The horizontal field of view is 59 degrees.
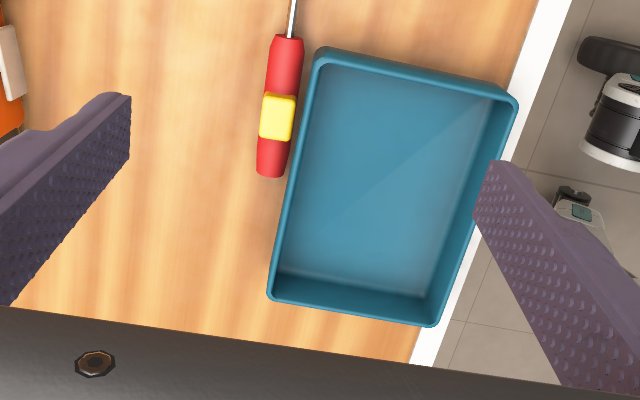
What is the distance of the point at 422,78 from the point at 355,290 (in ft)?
0.711

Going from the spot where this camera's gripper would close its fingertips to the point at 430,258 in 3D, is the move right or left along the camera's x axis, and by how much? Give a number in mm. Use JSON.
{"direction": "right", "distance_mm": 108}

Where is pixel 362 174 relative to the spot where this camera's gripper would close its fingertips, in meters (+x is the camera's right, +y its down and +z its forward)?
(0.041, -0.007, 0.293)

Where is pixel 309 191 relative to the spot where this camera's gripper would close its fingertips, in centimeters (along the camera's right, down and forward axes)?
(-0.6, 0.8, 30.0)

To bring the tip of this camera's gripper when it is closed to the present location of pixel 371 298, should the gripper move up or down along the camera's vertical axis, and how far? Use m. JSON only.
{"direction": "down", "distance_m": 0.108}

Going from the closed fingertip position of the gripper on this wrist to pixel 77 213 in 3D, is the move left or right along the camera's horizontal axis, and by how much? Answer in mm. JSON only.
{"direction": "left", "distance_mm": 65}

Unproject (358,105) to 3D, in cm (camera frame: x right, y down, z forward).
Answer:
(3.2, -7.9, 47.5)

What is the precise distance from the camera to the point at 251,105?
1.576 ft

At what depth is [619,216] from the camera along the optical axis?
1.405 metres

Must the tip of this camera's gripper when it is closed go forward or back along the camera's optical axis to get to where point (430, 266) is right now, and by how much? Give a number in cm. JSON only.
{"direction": "forward", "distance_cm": 33.4}

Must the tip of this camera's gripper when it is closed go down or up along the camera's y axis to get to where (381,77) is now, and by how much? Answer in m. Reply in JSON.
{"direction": "up", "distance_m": 0.085}

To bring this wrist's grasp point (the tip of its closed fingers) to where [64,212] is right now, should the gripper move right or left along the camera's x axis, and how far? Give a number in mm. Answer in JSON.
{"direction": "left", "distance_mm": 64}

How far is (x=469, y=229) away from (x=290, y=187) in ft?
0.505

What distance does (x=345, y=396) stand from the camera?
7.3cm

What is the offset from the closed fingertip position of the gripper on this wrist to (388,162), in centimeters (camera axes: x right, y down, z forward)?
(6.3, -1.8, 28.9)

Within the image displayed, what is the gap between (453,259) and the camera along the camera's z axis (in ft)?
1.634

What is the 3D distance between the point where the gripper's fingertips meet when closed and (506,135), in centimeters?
27.9

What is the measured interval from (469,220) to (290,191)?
15.2cm

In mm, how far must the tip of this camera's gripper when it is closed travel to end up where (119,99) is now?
68

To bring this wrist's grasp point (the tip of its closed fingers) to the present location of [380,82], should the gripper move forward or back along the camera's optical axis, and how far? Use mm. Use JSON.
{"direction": "forward", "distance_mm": 259}
